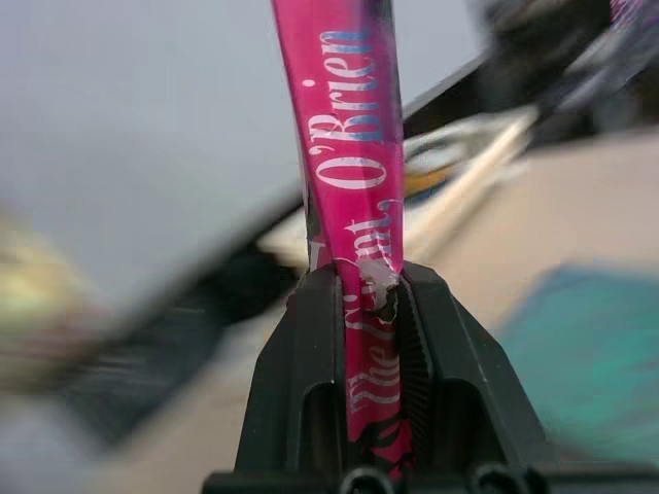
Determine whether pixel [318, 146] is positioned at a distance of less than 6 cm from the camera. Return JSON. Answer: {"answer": false}
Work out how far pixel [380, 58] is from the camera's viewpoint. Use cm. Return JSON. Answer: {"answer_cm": 8.8}
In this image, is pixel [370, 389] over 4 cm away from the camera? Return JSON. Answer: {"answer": true}
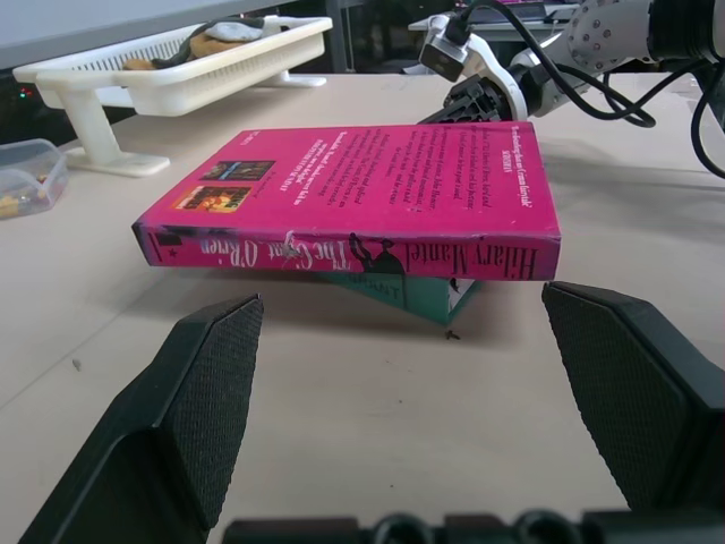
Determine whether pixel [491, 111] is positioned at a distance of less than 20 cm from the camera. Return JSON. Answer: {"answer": false}
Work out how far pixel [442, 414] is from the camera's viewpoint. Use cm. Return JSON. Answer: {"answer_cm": 18.7}
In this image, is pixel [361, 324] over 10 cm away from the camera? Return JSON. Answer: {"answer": true}
